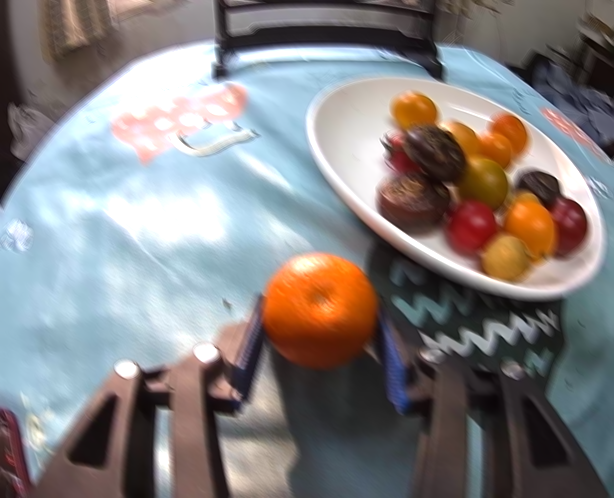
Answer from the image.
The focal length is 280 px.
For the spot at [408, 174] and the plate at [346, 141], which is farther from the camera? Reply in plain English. The plate at [346, 141] is the more distant one.
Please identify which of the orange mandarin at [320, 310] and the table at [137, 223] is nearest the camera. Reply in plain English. The orange mandarin, it seems.
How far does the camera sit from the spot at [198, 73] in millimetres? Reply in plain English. Its depth is about 337 mm.
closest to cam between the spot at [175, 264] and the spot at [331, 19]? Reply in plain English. The spot at [175, 264] sits closer.
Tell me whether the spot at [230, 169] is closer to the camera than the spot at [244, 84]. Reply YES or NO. YES
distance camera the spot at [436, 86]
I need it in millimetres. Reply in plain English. It's 240 mm away.
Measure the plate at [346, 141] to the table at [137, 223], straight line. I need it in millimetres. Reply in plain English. Approximately 162 mm.
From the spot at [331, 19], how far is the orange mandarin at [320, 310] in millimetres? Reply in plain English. Straight line: 1081 mm.
